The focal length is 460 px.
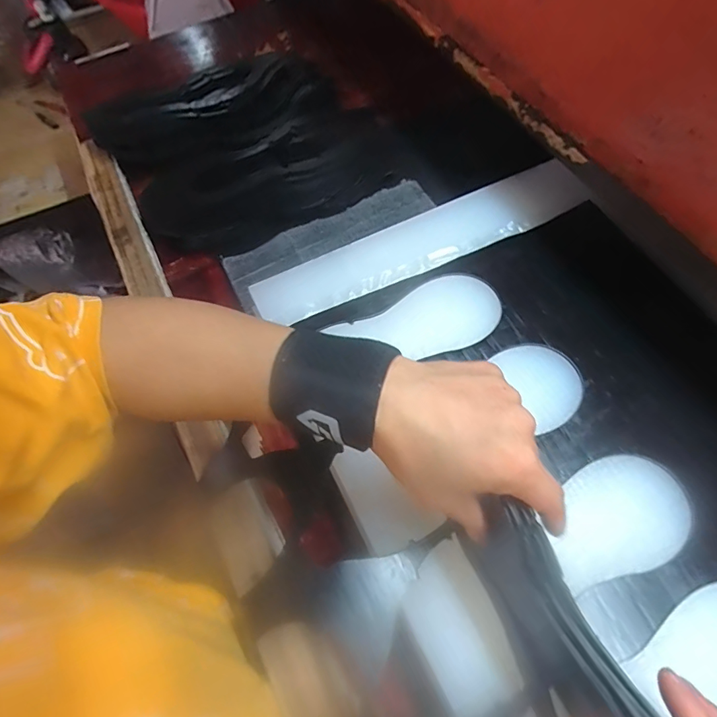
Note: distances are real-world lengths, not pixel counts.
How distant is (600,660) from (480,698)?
0.086 meters

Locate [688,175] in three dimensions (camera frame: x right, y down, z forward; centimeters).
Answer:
(23.6, -13.1, 33.0)

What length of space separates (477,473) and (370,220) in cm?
36.1

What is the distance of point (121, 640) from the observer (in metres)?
0.203

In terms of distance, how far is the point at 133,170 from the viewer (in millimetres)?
547

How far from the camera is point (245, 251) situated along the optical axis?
1.603ft

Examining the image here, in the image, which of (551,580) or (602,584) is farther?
(602,584)

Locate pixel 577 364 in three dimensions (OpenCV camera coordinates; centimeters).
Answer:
(17.7, 0.5, 37.3)

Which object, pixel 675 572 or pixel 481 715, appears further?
pixel 675 572

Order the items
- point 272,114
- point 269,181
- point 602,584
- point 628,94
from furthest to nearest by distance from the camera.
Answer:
point 272,114 > point 269,181 > point 628,94 > point 602,584

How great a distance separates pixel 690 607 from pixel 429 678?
171 mm

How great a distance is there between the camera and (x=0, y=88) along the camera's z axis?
0.948 meters

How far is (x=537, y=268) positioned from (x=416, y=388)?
0.850ft

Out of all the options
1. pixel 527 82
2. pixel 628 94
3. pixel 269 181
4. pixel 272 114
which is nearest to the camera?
pixel 628 94

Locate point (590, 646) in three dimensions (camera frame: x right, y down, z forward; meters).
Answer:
(0.112, 0.138, 0.222)

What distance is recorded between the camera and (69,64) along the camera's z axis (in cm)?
83.4

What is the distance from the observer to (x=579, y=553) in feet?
1.011

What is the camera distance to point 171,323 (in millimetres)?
248

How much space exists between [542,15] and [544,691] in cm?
48.7

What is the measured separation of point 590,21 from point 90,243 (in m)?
1.013

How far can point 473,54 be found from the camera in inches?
17.70

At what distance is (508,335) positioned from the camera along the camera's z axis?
0.388 meters

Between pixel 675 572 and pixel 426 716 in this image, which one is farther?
pixel 675 572
